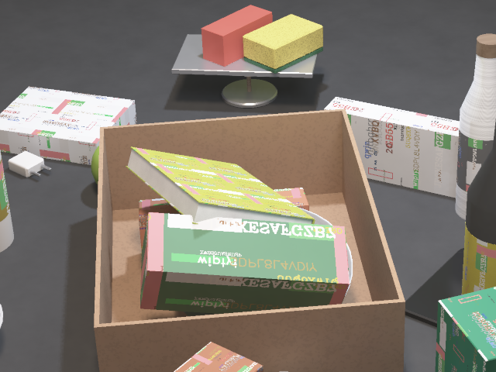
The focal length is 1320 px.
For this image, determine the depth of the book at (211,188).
Its depth is about 1.40 m.
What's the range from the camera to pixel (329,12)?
About 2.15 m.
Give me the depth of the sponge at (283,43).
It's roughly 1.81 m from the lens.
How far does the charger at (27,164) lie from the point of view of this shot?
Approximately 1.74 m.
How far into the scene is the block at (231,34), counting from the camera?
1.83 m, roughly.
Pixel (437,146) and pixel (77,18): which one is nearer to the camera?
Pixel (437,146) is closest.
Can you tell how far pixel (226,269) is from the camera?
1.31 m.
